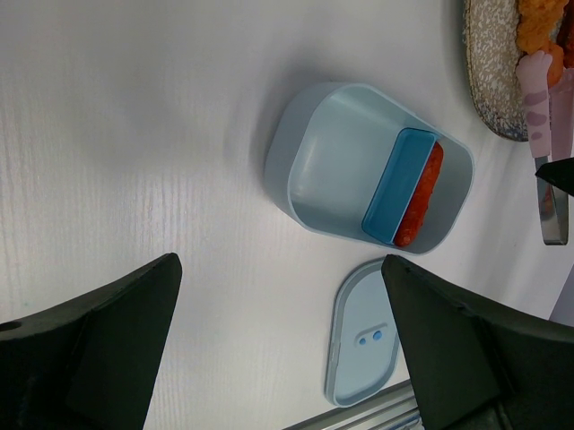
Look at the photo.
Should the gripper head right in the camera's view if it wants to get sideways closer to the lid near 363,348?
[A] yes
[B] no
[A]
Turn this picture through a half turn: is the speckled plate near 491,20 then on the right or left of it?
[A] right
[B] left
[B]
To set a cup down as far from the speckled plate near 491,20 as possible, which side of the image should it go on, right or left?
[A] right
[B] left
[B]
